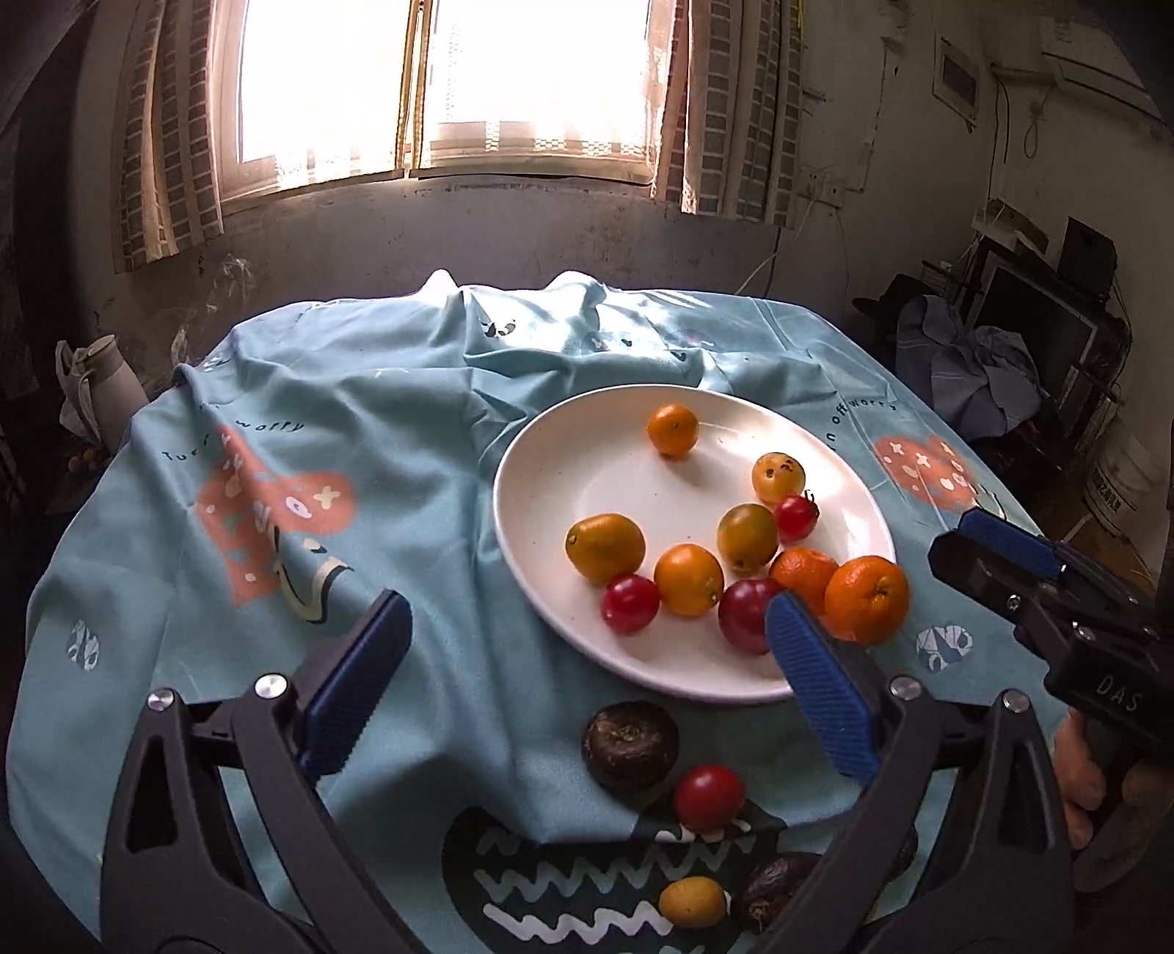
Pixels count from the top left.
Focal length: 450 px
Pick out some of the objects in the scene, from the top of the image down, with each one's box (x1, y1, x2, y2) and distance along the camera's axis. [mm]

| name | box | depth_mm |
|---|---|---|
| grey-blue cloth | [7, 273, 1063, 954] | 272 |
| white plate | [494, 385, 894, 704] | 316 |
| red cherry tomato | [773, 494, 820, 545] | 255 |
| red cherry tomato | [600, 574, 660, 636] | 206 |
| red cherry tomato | [718, 578, 783, 655] | 200 |
| dark brown round fruit | [581, 701, 679, 793] | 159 |
| red cherry tomato | [674, 765, 745, 832] | 139 |

